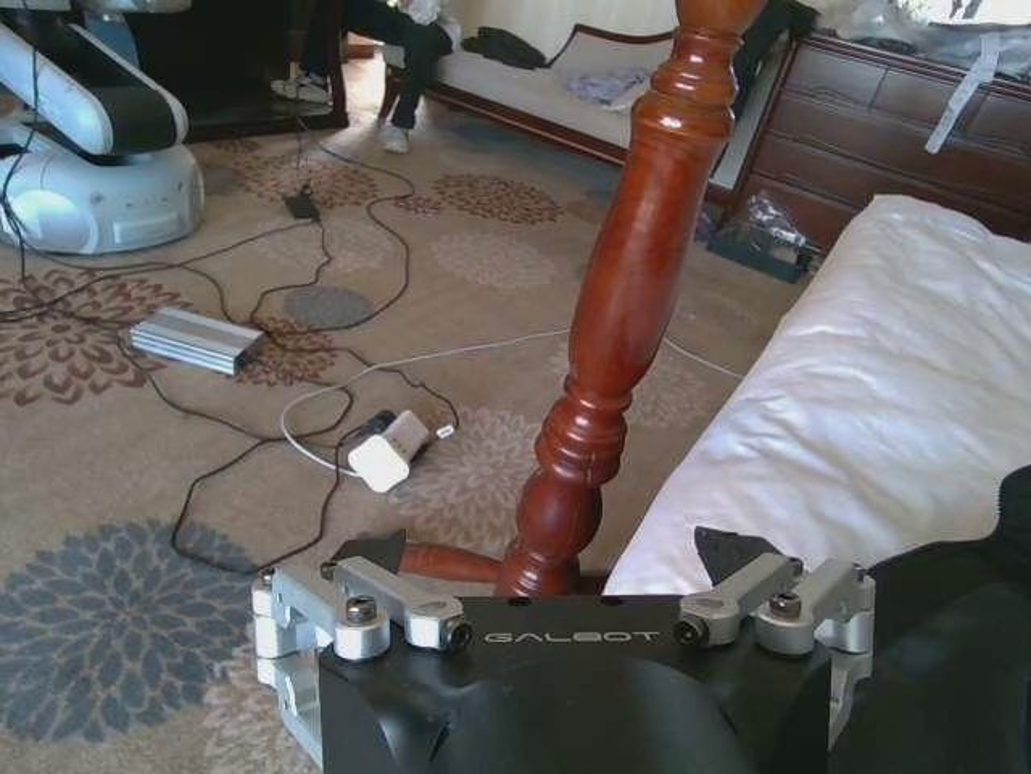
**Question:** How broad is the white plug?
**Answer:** 9.9 centimeters

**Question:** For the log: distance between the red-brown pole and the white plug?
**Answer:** 71.4 centimeters

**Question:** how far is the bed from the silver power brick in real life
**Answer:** 136.5 centimeters

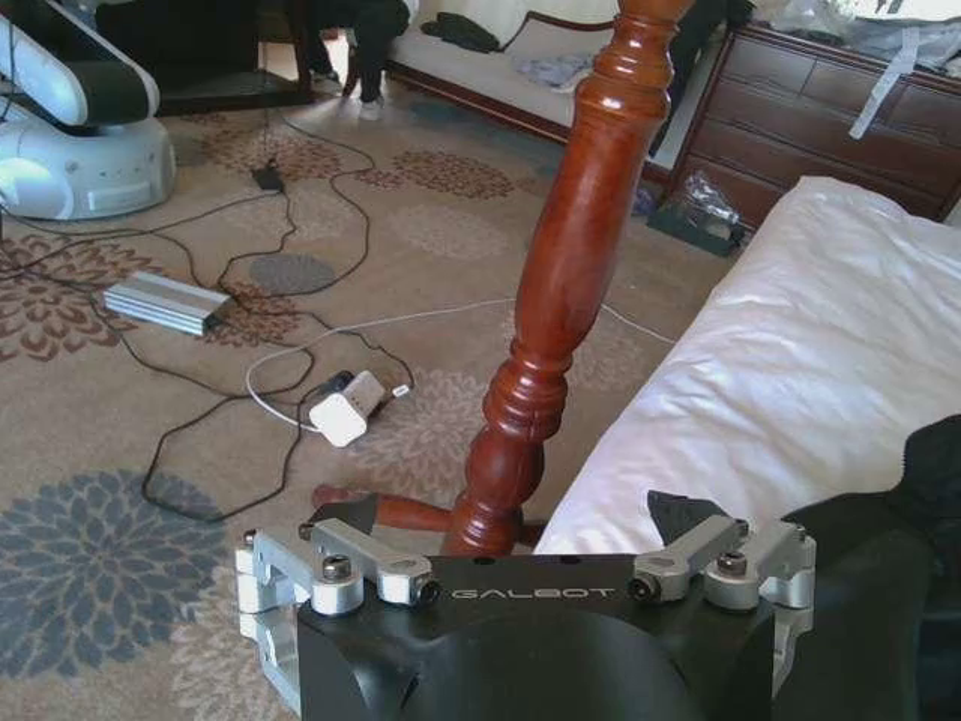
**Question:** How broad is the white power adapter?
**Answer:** 9.6 centimeters

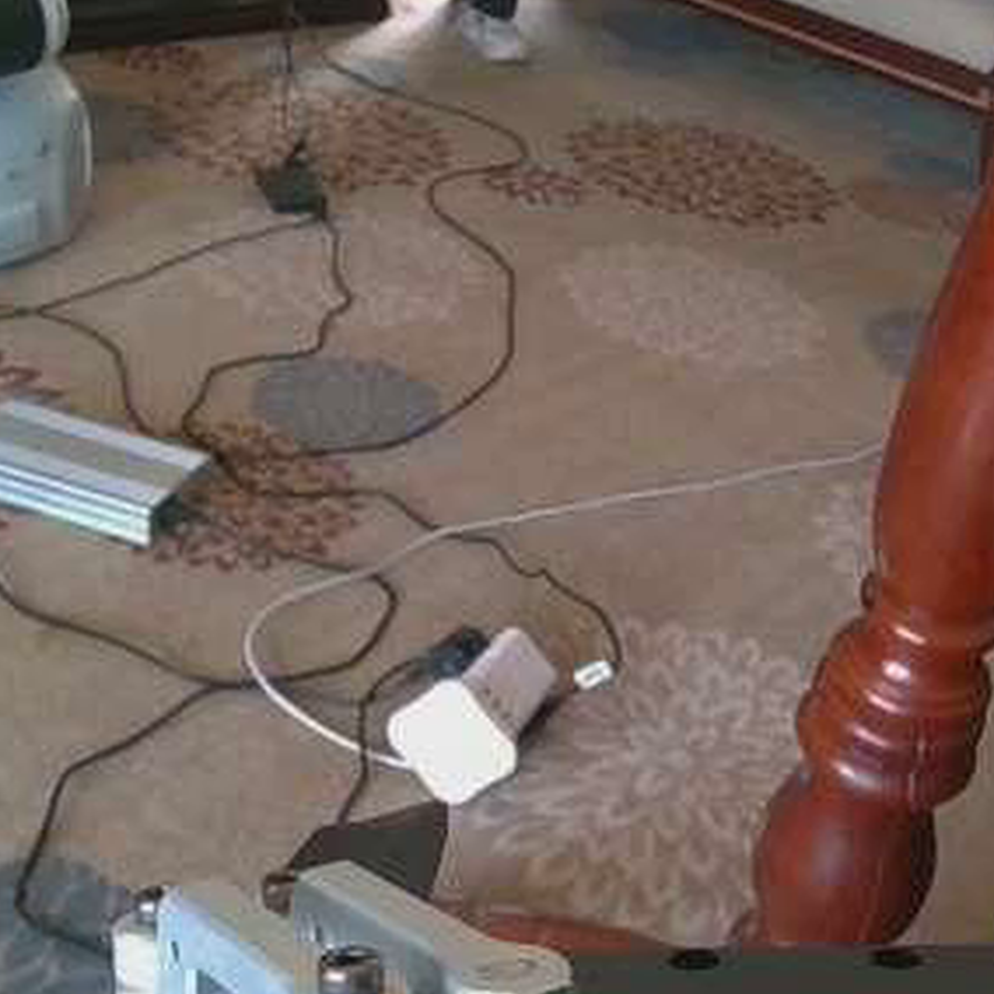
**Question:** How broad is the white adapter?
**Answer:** 8.9 centimeters

